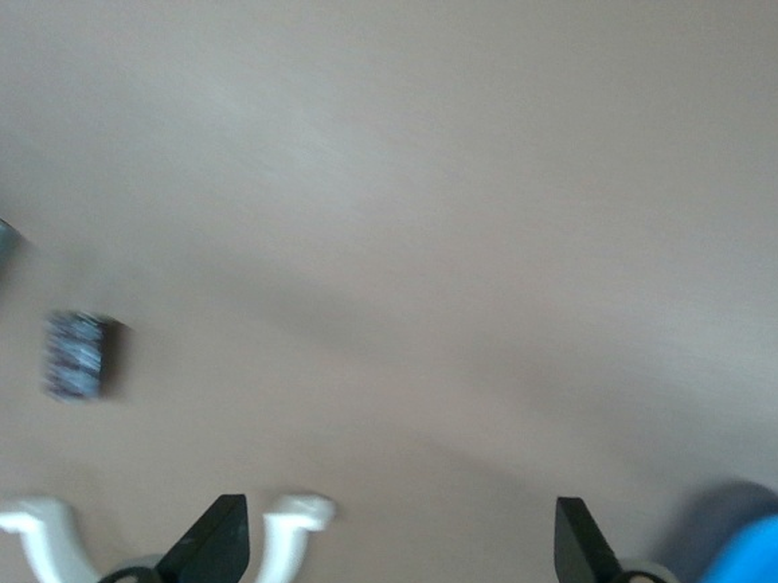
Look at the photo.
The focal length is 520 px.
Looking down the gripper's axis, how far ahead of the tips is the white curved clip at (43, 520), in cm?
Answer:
Roughly 14.6 cm.
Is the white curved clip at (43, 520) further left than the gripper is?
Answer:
Yes.
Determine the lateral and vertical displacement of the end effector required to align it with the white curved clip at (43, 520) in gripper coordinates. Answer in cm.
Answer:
Left: 22.9 cm and down: 6.9 cm.
